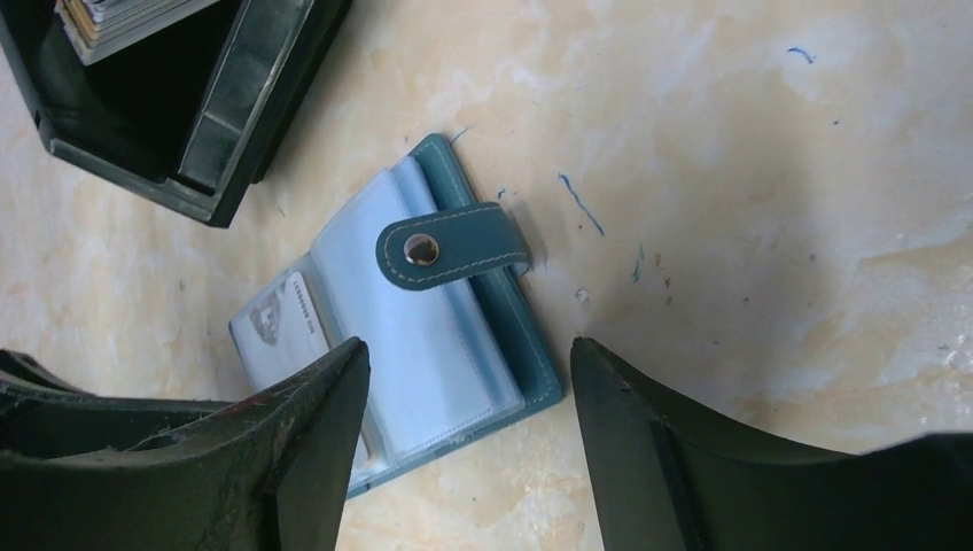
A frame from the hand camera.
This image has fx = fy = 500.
Identify whether the metal snap located at column 420, row 247 is left or right of the gripper in the image. Left.
sideways offset the card holder located at column 464, row 373 vs gripper
Measure in centimetres. Left by 0.4 centimetres.
How far should I advance the hand so its fingertips are level with the metal snap located at column 420, row 247? Measure in centimetres. About 1.9 centimetres.
Say the depth of the card holder located at column 464, row 373. Measure in centimetres. About 16.4 centimetres.
